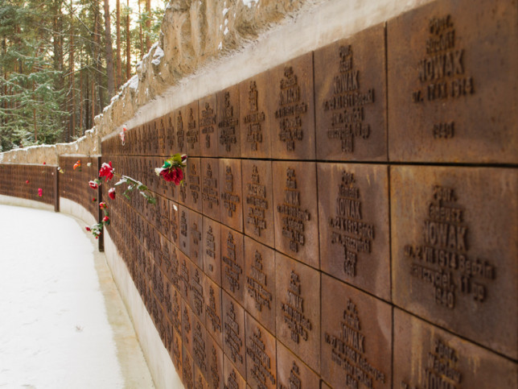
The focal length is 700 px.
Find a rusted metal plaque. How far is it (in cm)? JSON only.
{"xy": [351, 98], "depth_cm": 100.2}
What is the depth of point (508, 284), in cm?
78.2
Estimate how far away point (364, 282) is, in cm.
99.5
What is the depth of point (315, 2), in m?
1.138
